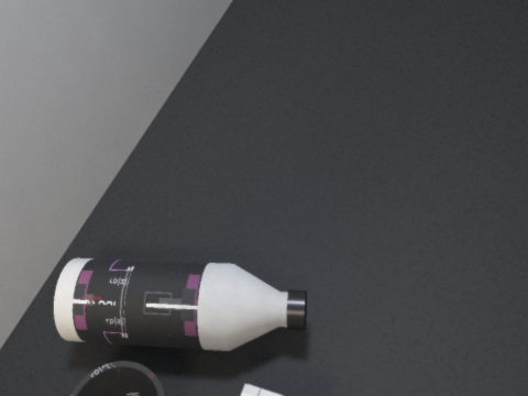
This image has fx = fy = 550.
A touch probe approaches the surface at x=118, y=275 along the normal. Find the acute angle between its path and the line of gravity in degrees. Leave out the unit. 10
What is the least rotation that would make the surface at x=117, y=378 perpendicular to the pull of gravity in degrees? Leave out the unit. 84
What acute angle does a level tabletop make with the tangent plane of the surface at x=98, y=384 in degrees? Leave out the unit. 86
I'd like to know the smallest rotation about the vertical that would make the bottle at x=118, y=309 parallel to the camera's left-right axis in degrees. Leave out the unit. 6
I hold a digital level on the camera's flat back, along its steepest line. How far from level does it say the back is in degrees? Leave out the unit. 38
